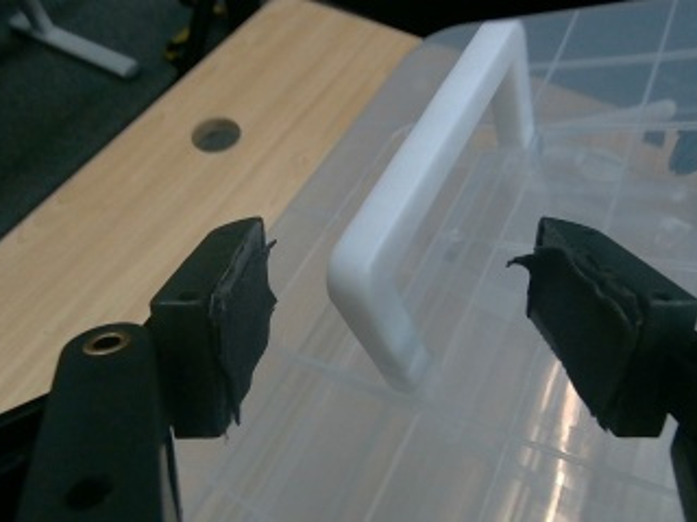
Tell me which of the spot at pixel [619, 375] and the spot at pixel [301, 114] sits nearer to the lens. spot at pixel [619, 375]
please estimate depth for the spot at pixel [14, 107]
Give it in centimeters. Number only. 142.5
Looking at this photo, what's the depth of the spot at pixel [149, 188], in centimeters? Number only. 45.0
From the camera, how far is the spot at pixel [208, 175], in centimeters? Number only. 45.8
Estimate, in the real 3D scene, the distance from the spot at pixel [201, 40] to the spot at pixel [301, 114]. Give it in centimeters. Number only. 111.4
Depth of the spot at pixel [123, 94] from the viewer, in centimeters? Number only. 146.2
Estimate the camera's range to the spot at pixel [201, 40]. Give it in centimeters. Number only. 141.6
